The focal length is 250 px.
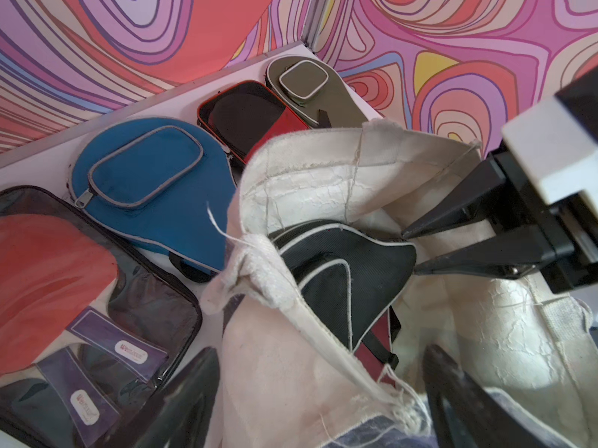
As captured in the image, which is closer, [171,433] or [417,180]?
[171,433]

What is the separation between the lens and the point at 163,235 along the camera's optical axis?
360mm

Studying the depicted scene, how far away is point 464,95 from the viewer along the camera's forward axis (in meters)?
0.569

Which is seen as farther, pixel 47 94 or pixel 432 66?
pixel 432 66

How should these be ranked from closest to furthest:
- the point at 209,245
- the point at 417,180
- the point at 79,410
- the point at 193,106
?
1. the point at 417,180
2. the point at 79,410
3. the point at 209,245
4. the point at 193,106

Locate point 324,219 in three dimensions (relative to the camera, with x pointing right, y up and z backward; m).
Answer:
(0.027, 0.005, -0.253)

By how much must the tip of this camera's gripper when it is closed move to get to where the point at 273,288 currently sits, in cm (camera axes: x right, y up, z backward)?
(-2.0, 1.9, -3.2)

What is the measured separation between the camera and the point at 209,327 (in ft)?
1.147

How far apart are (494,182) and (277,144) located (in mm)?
153

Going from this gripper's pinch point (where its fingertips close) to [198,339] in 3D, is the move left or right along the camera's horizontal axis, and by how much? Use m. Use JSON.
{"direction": "left", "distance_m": 0.137}

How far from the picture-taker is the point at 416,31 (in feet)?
1.845

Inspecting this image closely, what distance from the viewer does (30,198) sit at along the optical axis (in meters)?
0.332

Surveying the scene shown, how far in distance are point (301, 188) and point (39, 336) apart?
310 millimetres

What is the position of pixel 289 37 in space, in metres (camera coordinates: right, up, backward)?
(-0.025, 0.482, -0.690)

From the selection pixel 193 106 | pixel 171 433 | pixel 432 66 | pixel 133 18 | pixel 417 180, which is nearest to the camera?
pixel 171 433

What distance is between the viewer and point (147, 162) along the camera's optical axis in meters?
0.384

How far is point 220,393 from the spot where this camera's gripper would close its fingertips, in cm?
28.0

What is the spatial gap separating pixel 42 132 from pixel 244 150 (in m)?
0.290

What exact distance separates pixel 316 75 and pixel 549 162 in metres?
0.607

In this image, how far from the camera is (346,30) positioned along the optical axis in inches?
26.29

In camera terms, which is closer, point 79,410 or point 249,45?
point 79,410

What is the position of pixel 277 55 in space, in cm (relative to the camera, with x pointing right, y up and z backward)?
(-5.3, 42.1, -66.7)

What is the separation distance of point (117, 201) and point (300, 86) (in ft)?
1.406

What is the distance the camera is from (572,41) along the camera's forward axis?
0.410 meters

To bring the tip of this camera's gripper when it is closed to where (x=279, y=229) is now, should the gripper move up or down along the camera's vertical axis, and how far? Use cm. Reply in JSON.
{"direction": "up", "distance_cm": 4.5}

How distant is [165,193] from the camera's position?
37.9 cm

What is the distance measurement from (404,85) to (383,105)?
79mm
